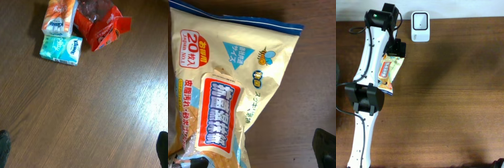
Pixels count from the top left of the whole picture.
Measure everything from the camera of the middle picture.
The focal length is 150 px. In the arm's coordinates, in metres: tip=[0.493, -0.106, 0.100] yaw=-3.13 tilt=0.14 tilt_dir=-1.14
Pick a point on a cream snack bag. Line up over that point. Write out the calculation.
Cream snack bag: at (230, 88)
Spot straight below the gripper: (242, 100)
Error right in the image ≈ -0.012 m
Error up in the image ≈ 0.008 m
Image right, in the arm's axes = (cos(yaw), sin(yaw)) = (cos(-3.13), sin(-3.13)) = (-1.000, -0.012)
Image up, in the arm's axes = (-sin(yaw), cos(yaw)) = (0.012, -1.000)
Move = error right × image right + error up × image up = -0.012 × (-1.000, -0.012) + 0.008 × (0.012, -1.000) = (0.012, -0.008) m
New position = tip + move = (0.493, -0.106) + (0.012, -0.008) = (0.505, -0.114) m
Distance to move = √(0.012² + (-0.008)²) = 0.014 m
Already lined up (within 0.02 m)? 0.014 < 0.02, so yes
